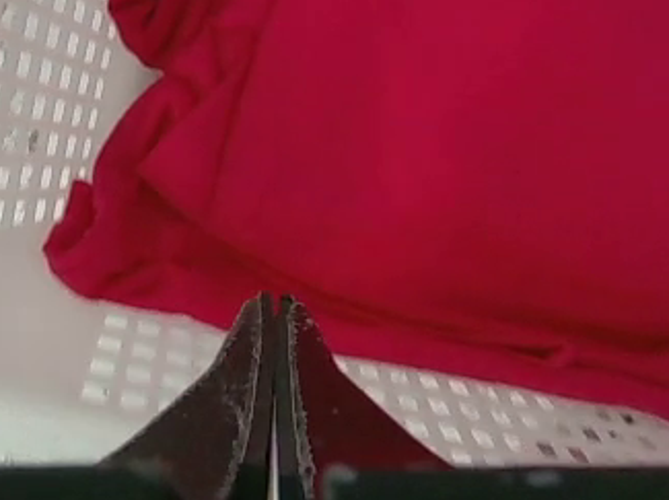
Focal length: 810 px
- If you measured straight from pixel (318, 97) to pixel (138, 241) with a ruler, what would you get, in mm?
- About 74 millimeters.
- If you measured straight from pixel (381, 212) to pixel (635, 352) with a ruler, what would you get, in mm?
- About 101 millimeters.
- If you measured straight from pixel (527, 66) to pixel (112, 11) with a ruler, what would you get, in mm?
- About 135 millimeters.
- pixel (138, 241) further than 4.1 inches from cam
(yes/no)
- Yes.
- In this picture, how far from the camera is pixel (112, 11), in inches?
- About 9.9 inches.
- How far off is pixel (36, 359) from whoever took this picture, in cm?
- About 21.0 centimeters.
